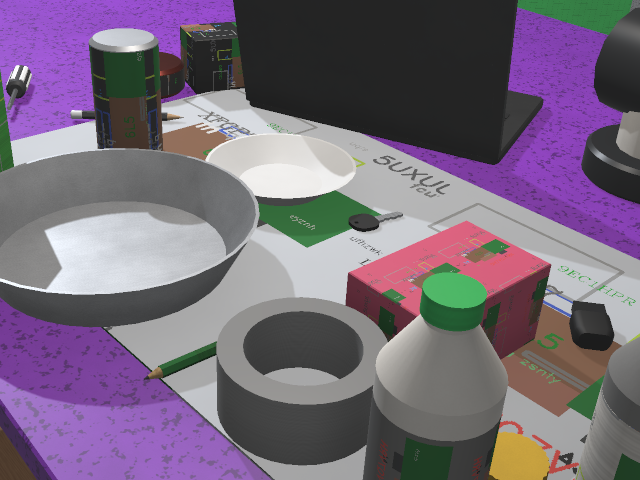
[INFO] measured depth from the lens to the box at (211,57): 102 cm
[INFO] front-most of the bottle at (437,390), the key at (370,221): the bottle
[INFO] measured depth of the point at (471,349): 39 cm
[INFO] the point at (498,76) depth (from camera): 82 cm
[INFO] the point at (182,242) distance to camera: 72 cm
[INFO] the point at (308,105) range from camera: 96 cm
